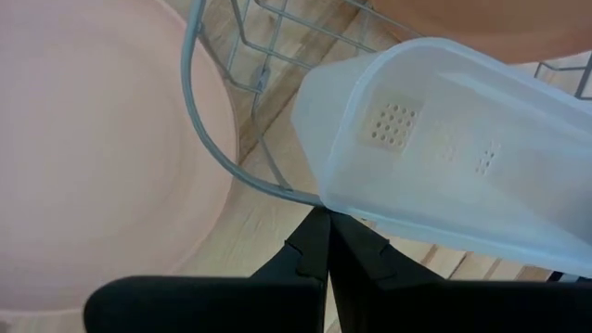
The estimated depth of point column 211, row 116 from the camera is twenty-one centimetres.
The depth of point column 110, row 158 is twenty centimetres.
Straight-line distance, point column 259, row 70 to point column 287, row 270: nineteen centimetres.
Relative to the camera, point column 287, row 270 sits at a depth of six centimetres.
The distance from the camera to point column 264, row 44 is twenty-two centimetres.
